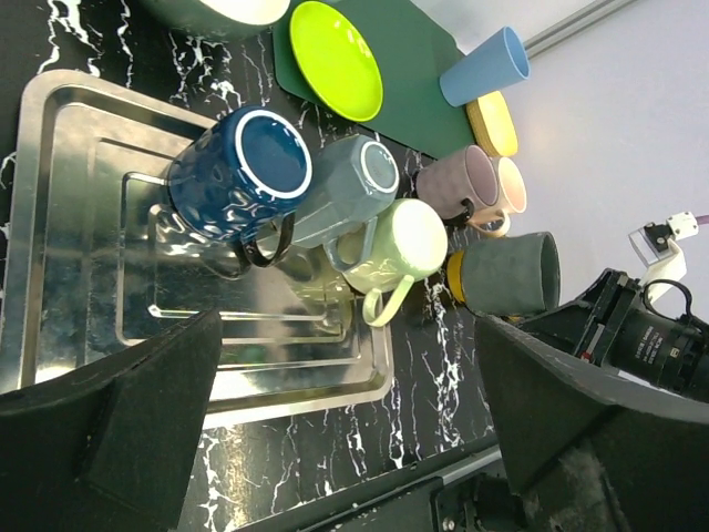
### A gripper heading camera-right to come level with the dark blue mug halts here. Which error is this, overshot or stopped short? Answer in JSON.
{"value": "overshot"}

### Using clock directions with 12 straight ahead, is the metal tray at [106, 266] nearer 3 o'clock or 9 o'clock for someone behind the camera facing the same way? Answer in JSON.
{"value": "9 o'clock"}

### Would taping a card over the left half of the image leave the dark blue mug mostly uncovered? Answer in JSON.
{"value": "no"}

